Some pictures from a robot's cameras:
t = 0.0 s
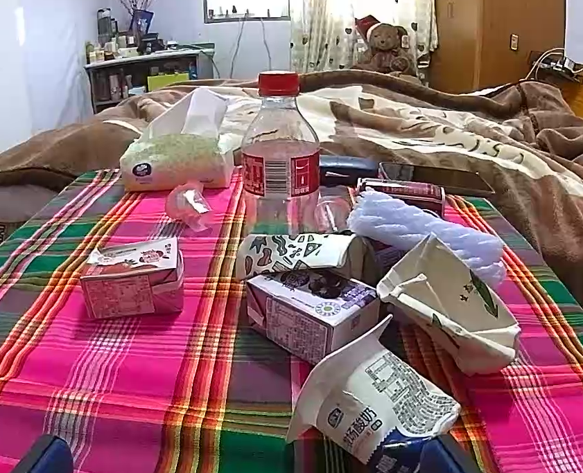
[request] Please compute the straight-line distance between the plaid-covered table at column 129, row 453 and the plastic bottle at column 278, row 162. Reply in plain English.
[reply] Straight-line distance, the plaid-covered table at column 129, row 453 to the plastic bottle at column 278, row 162: 213mm.
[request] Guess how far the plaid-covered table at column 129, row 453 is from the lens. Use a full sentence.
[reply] The plaid-covered table at column 129, row 453 has a depth from the camera of 178mm.
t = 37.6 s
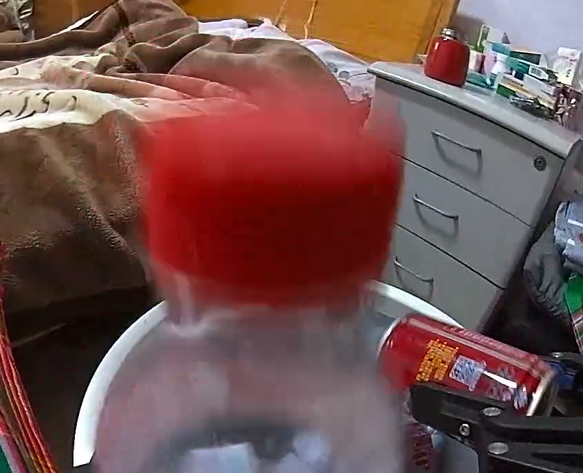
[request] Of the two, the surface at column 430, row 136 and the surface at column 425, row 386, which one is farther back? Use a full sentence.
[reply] As for the surface at column 430, row 136 and the surface at column 425, row 386, the farther away is the surface at column 430, row 136.
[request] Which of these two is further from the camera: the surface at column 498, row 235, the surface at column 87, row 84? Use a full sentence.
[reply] Of the surface at column 498, row 235 and the surface at column 87, row 84, the more distant from the viewpoint is the surface at column 87, row 84.
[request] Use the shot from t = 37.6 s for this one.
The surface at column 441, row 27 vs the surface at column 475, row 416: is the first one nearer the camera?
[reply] no
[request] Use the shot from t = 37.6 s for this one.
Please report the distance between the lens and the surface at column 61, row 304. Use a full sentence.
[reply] The distance from the camera to the surface at column 61, row 304 is 520mm.
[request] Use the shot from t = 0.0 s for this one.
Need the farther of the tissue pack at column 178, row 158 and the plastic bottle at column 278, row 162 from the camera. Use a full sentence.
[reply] In terms of distance to the camera, between the tissue pack at column 178, row 158 and the plastic bottle at column 278, row 162 the larger belongs to the tissue pack.
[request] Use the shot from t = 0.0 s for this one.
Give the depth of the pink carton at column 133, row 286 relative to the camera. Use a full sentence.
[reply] The camera's distance to the pink carton at column 133, row 286 comes out to 275mm.
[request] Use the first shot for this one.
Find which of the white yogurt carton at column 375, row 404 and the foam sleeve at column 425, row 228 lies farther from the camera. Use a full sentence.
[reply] For the white yogurt carton at column 375, row 404 versus the foam sleeve at column 425, row 228, the deeper object is the foam sleeve.
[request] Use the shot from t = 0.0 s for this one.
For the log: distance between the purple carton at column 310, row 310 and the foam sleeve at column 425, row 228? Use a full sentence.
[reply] Going straight from the purple carton at column 310, row 310 to the foam sleeve at column 425, row 228 covers 98mm.
